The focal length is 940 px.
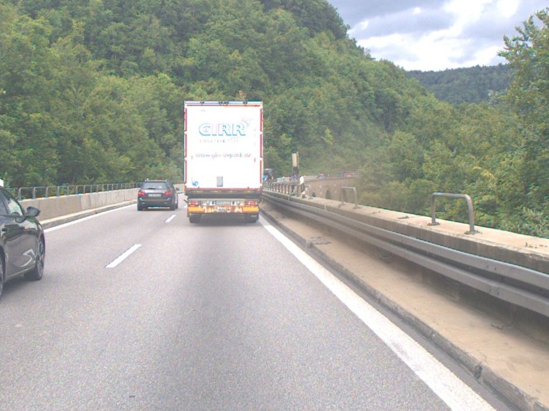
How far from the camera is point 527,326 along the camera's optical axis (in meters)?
8.37

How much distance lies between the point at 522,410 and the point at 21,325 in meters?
5.80

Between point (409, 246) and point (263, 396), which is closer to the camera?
point (263, 396)

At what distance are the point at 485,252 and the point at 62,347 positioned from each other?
13.9 ft

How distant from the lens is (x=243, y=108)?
96.1 ft

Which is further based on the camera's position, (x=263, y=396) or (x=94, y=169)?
(x=94, y=169)

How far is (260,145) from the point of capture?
29.3 meters

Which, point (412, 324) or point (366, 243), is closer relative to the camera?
point (412, 324)

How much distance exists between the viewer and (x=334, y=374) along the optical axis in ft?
25.3

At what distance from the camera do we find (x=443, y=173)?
33.1 m

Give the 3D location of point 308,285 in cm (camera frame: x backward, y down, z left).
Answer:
(-1394, 114, -50)

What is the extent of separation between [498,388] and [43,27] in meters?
56.5

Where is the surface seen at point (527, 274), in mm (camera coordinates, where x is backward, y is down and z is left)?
(-7827, 546, -2091)

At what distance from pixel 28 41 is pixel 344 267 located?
45533 millimetres

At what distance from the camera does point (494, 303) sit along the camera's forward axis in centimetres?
927

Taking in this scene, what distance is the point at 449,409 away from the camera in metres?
6.57

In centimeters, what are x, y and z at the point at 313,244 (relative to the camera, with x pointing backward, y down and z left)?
(-2115, 84, -88)

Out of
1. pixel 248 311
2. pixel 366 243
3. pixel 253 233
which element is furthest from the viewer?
pixel 253 233

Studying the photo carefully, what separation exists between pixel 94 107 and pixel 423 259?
218 feet

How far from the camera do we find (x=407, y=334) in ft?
31.5

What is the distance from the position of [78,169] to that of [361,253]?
2336 inches

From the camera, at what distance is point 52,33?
59.7 meters

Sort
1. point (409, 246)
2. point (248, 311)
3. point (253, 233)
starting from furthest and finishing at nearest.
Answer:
point (253, 233) → point (409, 246) → point (248, 311)
